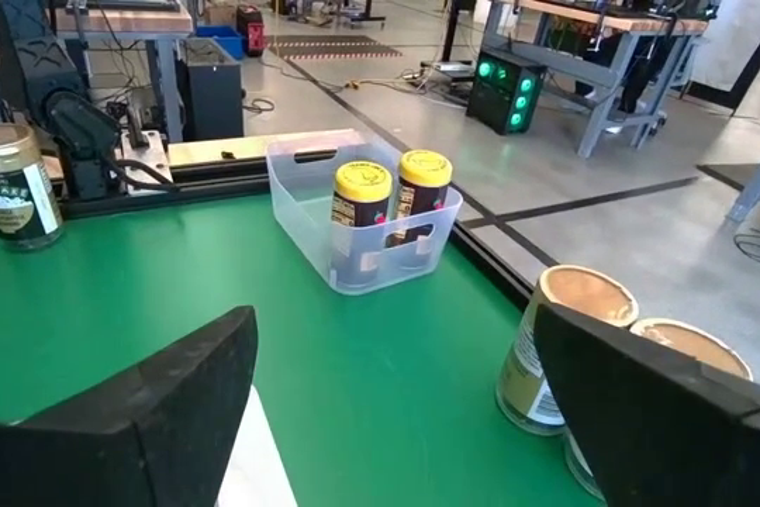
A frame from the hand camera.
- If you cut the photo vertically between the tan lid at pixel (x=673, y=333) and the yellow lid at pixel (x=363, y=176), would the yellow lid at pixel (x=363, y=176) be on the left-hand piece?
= yes
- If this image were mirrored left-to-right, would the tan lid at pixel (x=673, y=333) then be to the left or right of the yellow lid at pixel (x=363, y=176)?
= left
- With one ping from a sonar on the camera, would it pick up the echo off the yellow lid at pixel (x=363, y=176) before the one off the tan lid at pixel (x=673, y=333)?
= no
